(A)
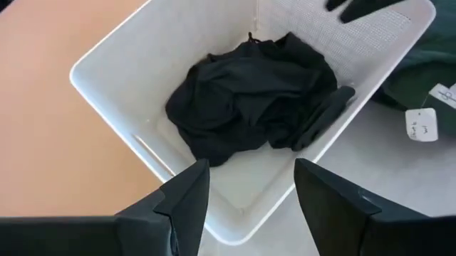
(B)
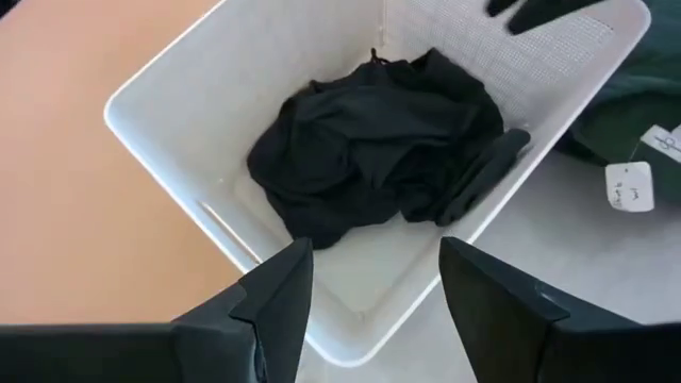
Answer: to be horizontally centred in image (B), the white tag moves left.
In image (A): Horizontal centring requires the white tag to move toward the left.
